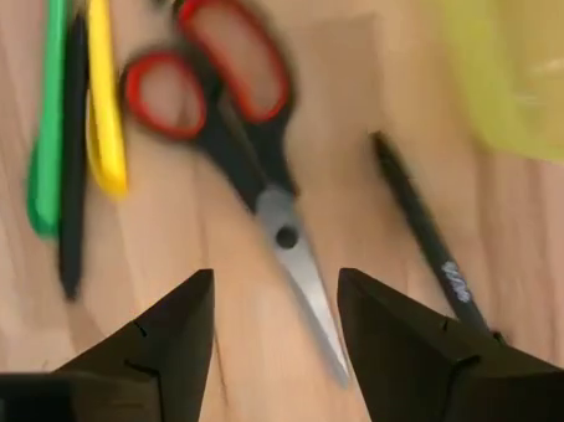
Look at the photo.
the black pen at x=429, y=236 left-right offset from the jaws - Right 66 millimeters
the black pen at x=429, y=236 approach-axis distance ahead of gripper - 63 millimeters
